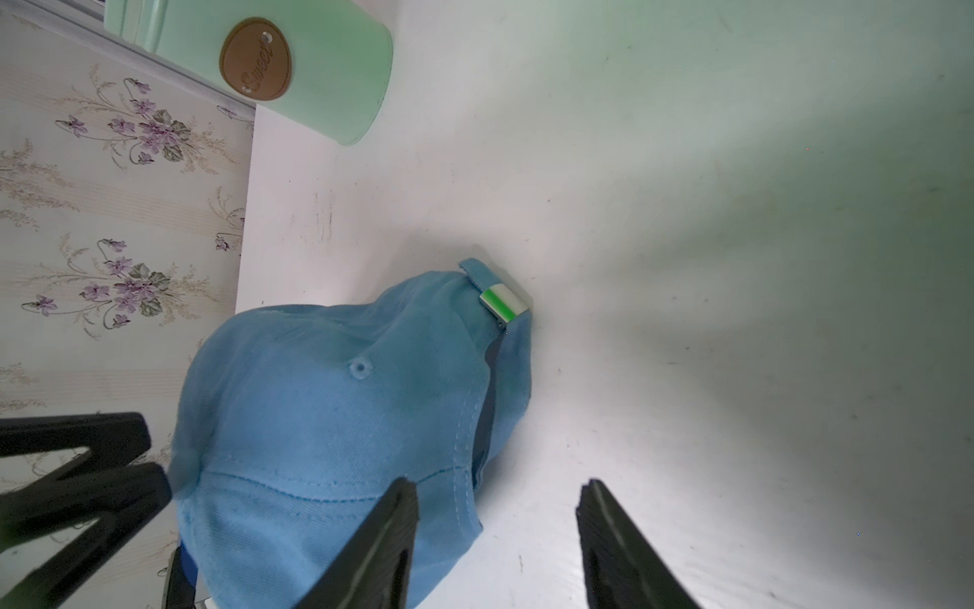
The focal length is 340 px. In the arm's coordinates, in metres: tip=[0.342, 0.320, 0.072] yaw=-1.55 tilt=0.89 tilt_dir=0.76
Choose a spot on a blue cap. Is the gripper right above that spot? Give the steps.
Blue cap: pixel (329, 400)
Where the gripper would land: (594, 448)
Gap right in the picture ≈ -0.056 m
Gap up in the picture ≈ 0.022 m
Picture right, in the arm's axes = (cos(yaw), sin(yaw)) = (cos(-1.55), sin(-1.55)) = (0.021, -1.000)
Picture up, in the arm's axes = (-sin(yaw), cos(yaw)) = (1.000, 0.021)
Move = gap right × picture right + gap up × picture up = -0.056 × (0.021, -1.000) + 0.022 × (1.000, 0.021) = (0.021, 0.056) m
Goal = tip + move = (0.342, 0.320) + (0.021, 0.056) = (0.363, 0.376) m
Length of the move = √(0.021² + 0.056²) = 0.060 m
Lined up (within 0.02 m)? 0.060 ≥ 0.02, so no
